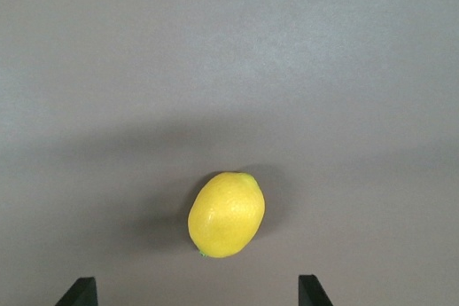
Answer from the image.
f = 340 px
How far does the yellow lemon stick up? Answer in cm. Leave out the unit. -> 5
